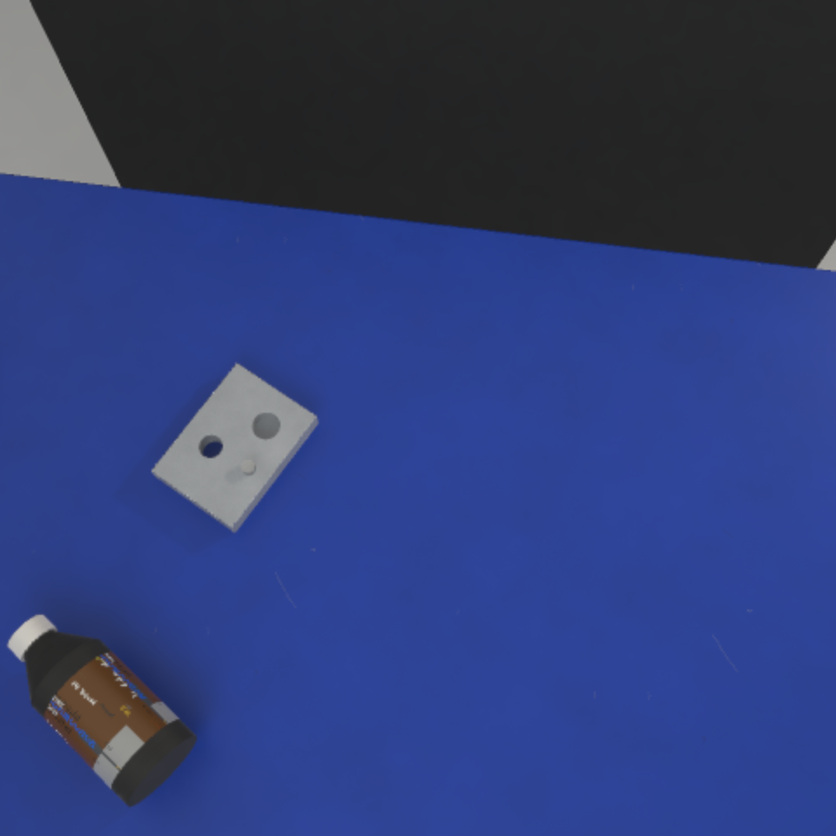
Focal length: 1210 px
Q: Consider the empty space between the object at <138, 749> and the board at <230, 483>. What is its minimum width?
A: roughly 111 millimetres
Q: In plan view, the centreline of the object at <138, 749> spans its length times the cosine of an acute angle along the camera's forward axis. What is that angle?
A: roughly 45°
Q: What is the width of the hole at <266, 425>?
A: roughly 20 millimetres
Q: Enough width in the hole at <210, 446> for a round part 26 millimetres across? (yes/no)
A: no
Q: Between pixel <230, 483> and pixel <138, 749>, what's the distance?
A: roughly 192 millimetres
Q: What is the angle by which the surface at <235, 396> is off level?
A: roughly 0°
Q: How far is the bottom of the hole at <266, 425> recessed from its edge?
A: roughly 12 millimetres
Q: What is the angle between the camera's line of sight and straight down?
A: roughly 19°
